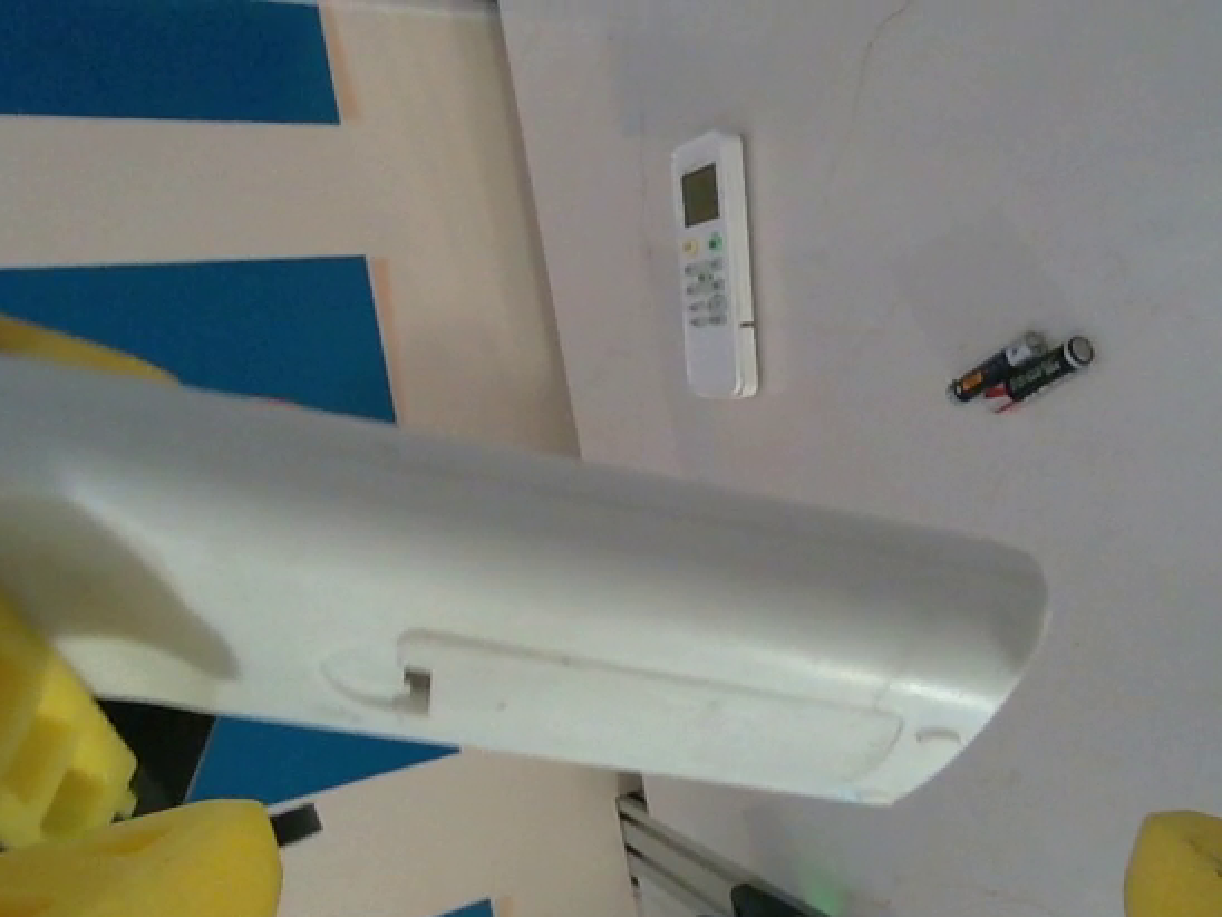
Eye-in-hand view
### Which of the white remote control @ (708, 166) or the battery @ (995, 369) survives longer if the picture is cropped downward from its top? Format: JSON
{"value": "the battery"}

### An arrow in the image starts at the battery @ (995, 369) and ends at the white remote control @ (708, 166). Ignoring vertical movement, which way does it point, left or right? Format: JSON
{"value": "left"}

